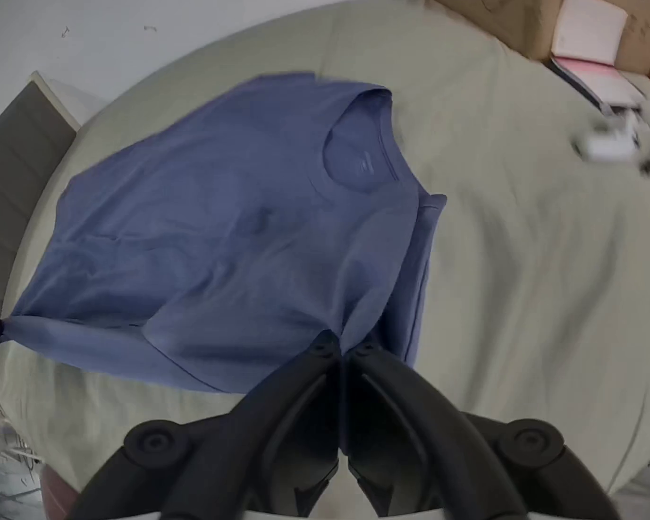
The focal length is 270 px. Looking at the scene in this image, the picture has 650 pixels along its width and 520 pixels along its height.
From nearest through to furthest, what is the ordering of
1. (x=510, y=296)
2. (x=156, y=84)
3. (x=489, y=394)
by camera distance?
(x=489, y=394), (x=510, y=296), (x=156, y=84)

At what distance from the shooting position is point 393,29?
1.289 feet

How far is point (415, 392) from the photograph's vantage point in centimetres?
6.8

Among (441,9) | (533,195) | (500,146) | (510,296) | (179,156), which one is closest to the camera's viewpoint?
(510,296)

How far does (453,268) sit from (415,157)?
12.2cm

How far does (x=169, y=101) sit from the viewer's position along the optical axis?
1.565 ft

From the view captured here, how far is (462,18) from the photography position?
1.265 feet

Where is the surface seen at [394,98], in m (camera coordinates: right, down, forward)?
(0.088, -0.206, 0.293)

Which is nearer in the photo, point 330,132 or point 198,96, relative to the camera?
point 330,132

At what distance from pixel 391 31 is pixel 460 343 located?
0.56m

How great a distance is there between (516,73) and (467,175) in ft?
0.85

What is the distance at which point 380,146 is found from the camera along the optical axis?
0.761 ft

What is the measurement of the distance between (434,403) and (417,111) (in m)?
0.31

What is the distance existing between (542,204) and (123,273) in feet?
1.42

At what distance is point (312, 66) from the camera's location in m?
0.38

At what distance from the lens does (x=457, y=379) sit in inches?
6.44

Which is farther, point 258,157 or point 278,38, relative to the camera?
point 278,38

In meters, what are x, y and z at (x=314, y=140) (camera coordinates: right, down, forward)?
(-0.012, -0.121, 0.255)

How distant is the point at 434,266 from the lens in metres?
0.20

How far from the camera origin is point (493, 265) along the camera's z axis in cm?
18.7

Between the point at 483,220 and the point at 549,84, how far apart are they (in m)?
0.32

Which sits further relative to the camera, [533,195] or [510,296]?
[533,195]

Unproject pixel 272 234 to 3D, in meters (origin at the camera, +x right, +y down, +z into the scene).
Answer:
(-0.045, -0.021, 0.224)
